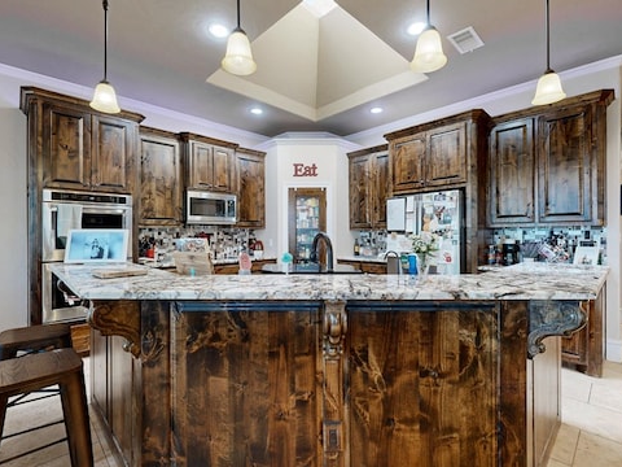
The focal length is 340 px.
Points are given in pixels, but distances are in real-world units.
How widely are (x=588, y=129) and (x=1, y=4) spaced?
521cm

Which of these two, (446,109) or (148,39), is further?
(446,109)

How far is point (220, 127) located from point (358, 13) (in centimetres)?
320

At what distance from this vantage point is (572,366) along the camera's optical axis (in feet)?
10.8

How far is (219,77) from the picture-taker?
3923 millimetres

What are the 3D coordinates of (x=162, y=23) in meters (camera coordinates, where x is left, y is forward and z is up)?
(1.24, 2.79, 1.74)

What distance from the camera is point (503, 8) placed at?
2625 mm

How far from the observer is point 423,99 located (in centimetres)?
436

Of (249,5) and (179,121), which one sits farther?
(179,121)

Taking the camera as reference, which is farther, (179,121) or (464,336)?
(179,121)

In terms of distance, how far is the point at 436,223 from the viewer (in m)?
4.10

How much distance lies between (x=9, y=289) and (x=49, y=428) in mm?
2117

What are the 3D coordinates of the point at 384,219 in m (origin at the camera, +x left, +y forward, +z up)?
(-1.11, 5.11, 0.21)

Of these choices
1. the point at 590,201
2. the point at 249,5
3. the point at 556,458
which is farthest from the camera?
the point at 590,201

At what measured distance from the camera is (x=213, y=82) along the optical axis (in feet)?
12.7

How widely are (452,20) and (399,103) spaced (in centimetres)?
172

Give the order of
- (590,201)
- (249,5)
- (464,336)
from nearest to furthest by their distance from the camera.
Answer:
(464,336) → (249,5) → (590,201)

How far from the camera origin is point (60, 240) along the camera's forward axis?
336 centimetres

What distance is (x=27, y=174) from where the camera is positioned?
11.2 feet

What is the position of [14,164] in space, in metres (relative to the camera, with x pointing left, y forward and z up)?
(3.16, 3.57, 0.74)

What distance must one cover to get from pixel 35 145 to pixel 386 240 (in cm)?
434

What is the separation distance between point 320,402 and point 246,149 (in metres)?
4.68

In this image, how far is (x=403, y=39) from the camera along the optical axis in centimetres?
306
